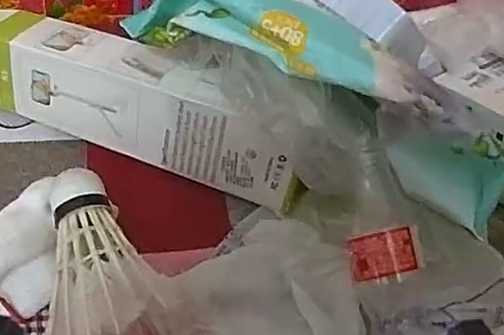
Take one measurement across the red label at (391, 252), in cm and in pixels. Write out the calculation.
Real size ≈ 2.7 cm
Edges: (351, 261), (416, 248)
Size in the image = √((416 − 351)² + (261 − 248)²) = 66 px
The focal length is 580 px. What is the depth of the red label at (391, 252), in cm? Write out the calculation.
Depth = focal length × real size / size in the image = 580 × 2.7 / 66 = 23.7 cm
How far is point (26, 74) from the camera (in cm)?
29.8
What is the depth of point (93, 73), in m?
0.284
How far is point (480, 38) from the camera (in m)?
0.338
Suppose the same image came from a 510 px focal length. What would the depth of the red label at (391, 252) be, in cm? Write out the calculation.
Depth = focal length × real size / size in the image = 510 × 2.7 / 66 = 20.9 cm
